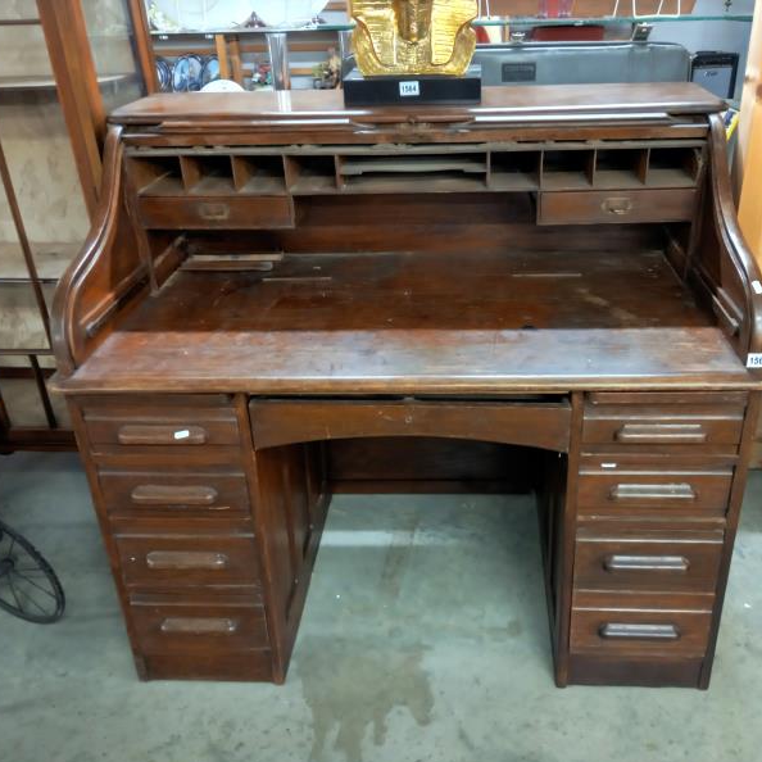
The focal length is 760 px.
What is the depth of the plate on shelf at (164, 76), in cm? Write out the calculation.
Edges: (160, 56), (165, 91)
Physical size ≈ 15.3 cm
Size in the image = sqrt((165 - 160)^2 + (91 - 56)^2) = 35 px
Distance = focal length * physical size / size in the image = 760 * 15.3 / 35 = 332.2 cm
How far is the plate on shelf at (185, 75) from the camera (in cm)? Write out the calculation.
Edges: (186, 55), (186, 91)
Physical size ≈ 16.7 cm
Size in the image = 91 - 55 = 36 px
Distance = focal length * physical size / size in the image = 760 * 16.7 / 36 = 352.6 cm
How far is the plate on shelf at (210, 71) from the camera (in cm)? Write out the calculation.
Edges: (216, 57), (203, 86)
Physical size ≈ 15.2 cm
Size in the image = sqrt((216 - 203)^2 + (86 - 57)^2) = 32 px
Distance = focal length * physical size / size in the image = 760 * 15.2 / 32 = 361.0 cm
